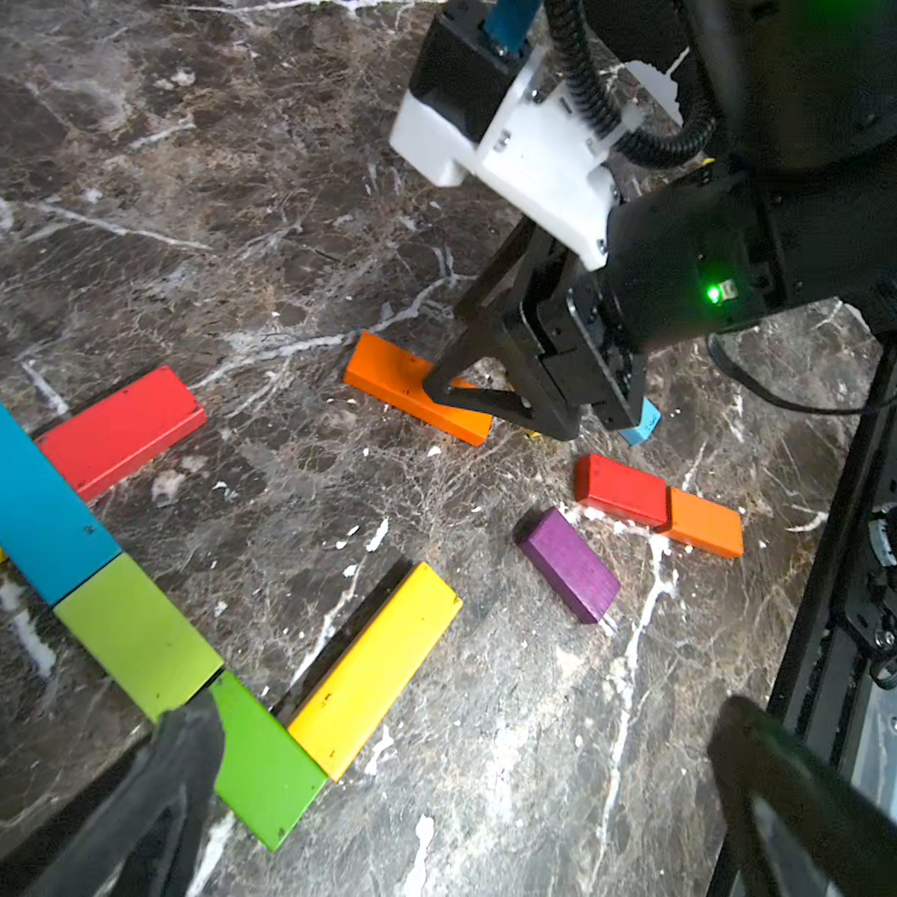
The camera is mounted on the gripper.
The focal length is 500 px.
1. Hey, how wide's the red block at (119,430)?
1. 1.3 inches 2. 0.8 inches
1.
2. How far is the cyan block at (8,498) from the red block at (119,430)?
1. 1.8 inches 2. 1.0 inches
1.
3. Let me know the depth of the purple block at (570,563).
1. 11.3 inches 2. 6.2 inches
1.
